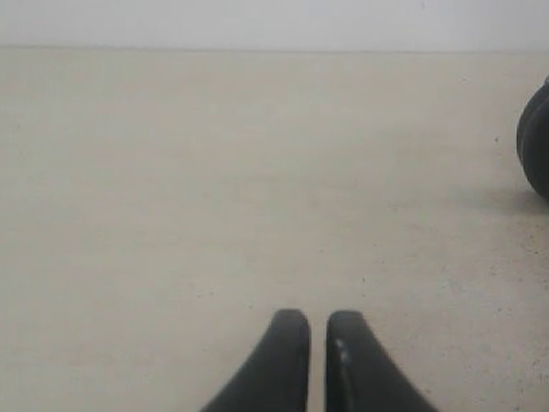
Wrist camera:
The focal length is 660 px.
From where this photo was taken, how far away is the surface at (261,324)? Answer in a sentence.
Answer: The surface at (261,324) appears at a camera distance of 34.7 cm.
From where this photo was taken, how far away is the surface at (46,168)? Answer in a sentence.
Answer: The surface at (46,168) appears at a camera distance of 47.5 cm.
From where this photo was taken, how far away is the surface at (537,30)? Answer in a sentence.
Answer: The surface at (537,30) appears at a camera distance of 61.1 cm.
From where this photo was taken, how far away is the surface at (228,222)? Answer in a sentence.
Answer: The surface at (228,222) appears at a camera distance of 41.8 cm.
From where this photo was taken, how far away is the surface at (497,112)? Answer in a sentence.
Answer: The surface at (497,112) appears at a camera distance of 52.0 cm.
